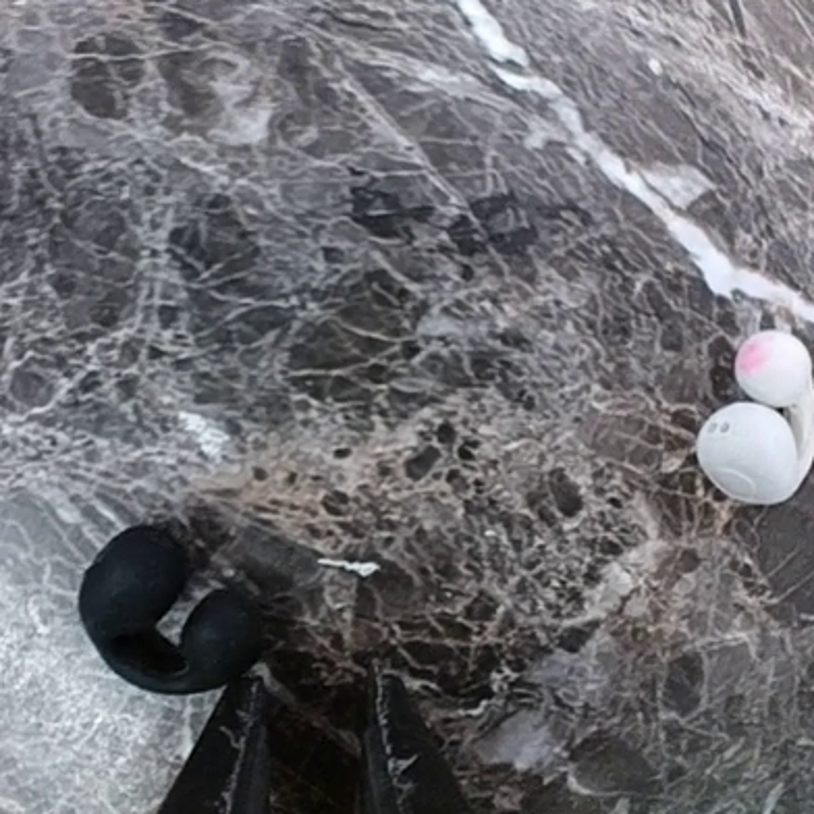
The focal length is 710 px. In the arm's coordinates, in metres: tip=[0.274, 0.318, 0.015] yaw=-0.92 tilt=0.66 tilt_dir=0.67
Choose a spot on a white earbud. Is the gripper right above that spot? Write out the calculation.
White earbud: at (756, 453)
Spot straight below the gripper: (313, 700)
Error right in the image ≈ 0.065 m
Error up in the image ≈ 0.035 m
Image right, in the arm's axes = (cos(yaw), sin(yaw)) = (cos(-0.92), sin(-0.92)) = (0.606, -0.796)
Image up, in the arm's axes = (-sin(yaw), cos(yaw)) = (0.796, 0.606)
Move = error right × image right + error up × image up = 0.065 × (0.606, -0.796) + 0.035 × (0.796, 0.606) = (0.067, -0.031) m
Target = tip + move = (0.274, 0.318) + (0.067, -0.031) = (0.341, 0.287) m
Distance to move = √(0.067² + (-0.031)²) = 0.074 m
Lined up (within 0.02 m)? 0.074 ≥ 0.02, so no
